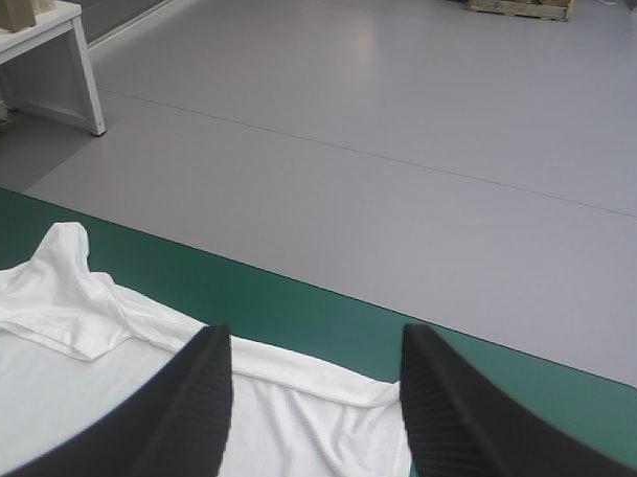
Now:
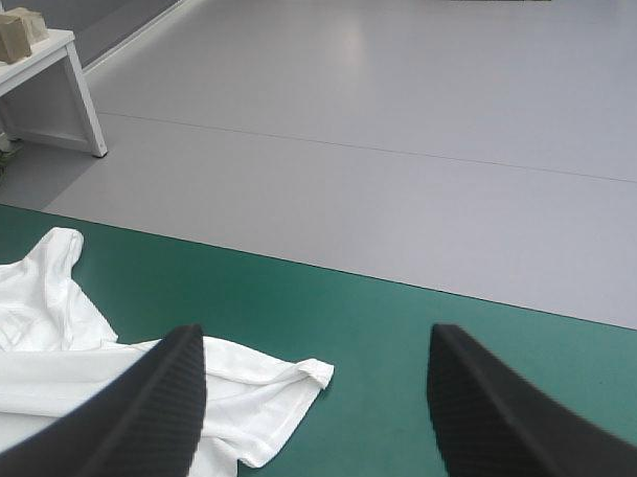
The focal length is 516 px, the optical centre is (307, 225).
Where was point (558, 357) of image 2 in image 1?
[545, 405]
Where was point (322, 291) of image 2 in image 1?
[308, 309]
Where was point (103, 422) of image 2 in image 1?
on the gripper
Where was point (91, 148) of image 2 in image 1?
[89, 125]
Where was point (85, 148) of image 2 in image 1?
[83, 124]
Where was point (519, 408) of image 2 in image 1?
on the gripper
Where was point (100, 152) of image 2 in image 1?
[98, 130]
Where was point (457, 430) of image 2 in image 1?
on the gripper
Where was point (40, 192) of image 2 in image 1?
[32, 166]
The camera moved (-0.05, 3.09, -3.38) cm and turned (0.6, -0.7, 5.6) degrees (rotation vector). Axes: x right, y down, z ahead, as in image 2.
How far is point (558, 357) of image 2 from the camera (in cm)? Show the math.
In image 1: (545, 405)
Lens distortion: small
With the camera's turn undone = (545, 405) rotated by (-0.6, 0.7, -5.6) degrees = (570, 388)
Shift in y = 388 - 357 = 31 px
Pixels from centre = 388 - 225 = 163 px
Depth = (focal length * move down - pixels from centre * move ahead) / shift = (516 * 3.09 - 163 * (-3.38)) / 31 = (1594.44 - (-550.94)) / 31 = 2145.38 / 31 = 69.2 cm
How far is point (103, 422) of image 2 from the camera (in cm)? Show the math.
In image 1: it moves with the camera, so can't triangulate
Depth ~ 7.9 cm
